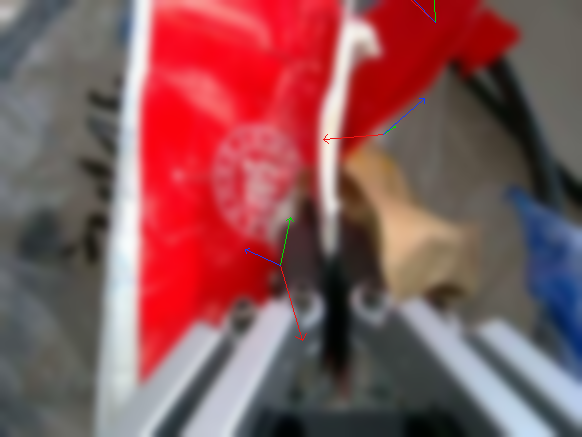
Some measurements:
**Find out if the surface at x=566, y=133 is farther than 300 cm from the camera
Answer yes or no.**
no

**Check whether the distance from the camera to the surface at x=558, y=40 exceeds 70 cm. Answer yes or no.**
yes

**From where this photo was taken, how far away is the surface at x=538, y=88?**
about 119.9 cm

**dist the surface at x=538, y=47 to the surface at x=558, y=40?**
about 6.0 cm

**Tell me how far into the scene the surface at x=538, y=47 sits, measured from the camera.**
about 119.6 cm

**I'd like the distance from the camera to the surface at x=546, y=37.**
about 117.2 cm

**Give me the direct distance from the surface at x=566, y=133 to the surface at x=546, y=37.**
about 30.1 cm

